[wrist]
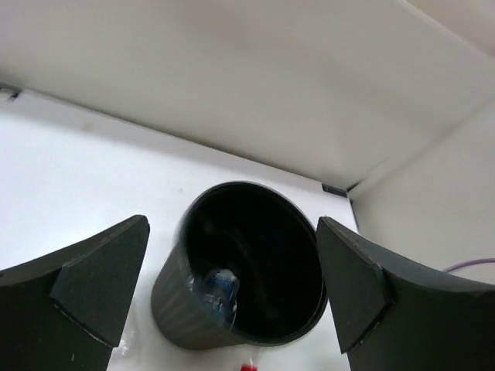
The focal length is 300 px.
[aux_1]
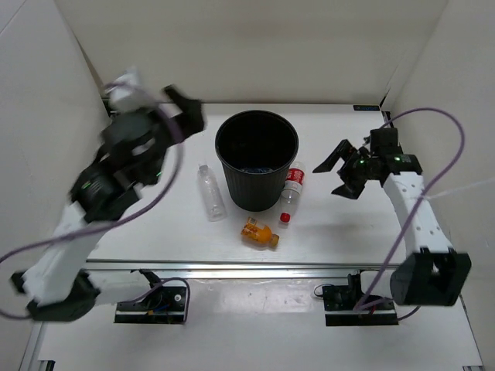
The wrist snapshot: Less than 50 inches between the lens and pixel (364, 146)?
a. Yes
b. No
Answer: a
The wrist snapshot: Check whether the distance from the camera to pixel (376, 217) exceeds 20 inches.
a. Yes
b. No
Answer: a
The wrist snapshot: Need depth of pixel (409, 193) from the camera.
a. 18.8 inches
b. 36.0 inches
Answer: b
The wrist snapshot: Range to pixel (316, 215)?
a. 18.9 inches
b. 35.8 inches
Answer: b
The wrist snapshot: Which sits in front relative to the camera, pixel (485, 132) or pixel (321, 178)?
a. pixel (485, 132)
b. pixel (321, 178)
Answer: a
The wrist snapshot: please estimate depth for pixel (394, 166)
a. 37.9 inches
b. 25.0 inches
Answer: a
